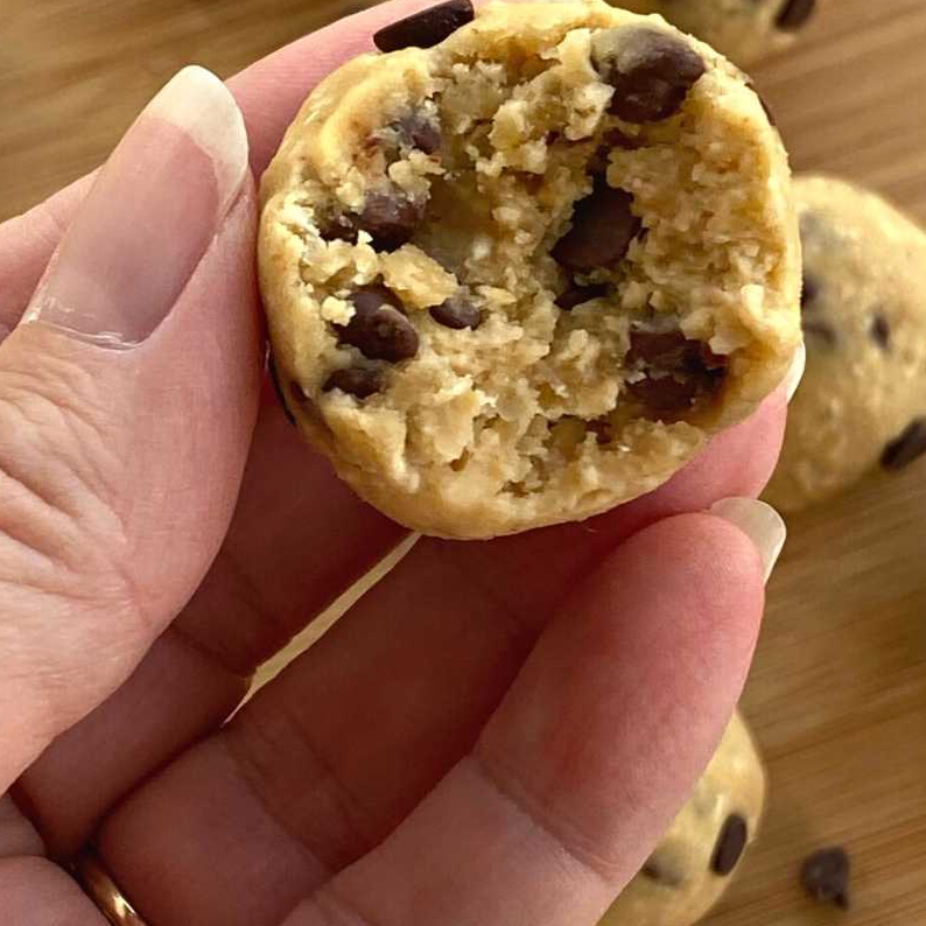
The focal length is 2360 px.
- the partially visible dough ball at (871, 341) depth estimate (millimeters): 226
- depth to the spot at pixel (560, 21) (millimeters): 163
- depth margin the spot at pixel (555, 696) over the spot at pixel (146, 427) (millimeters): 26
